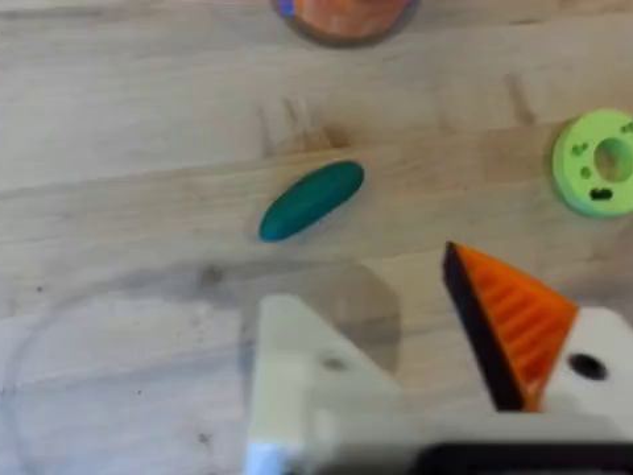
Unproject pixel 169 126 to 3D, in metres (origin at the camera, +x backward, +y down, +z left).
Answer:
(-0.372, -0.087, 0.115)

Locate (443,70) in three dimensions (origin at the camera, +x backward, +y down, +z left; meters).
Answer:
(-0.416, -0.142, -0.108)

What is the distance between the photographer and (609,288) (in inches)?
16.51

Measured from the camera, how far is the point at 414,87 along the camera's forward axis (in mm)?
410

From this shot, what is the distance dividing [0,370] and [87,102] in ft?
0.682

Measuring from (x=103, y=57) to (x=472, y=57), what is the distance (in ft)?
1.002

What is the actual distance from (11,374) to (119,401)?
79 millimetres

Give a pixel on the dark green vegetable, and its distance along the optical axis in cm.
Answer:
(311,199), 35.3 cm

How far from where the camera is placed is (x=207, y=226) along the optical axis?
1.212ft

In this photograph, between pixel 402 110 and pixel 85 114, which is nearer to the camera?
pixel 85 114

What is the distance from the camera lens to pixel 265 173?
0.382m

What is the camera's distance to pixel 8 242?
0.344 metres

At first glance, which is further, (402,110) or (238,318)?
(402,110)

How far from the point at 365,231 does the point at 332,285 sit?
0.169ft

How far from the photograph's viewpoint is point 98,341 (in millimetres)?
347

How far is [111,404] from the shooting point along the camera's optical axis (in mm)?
343

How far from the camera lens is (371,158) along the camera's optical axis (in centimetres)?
39.7

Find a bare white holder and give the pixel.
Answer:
(298, 383)

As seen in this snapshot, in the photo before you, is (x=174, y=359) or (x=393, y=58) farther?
(x=393, y=58)
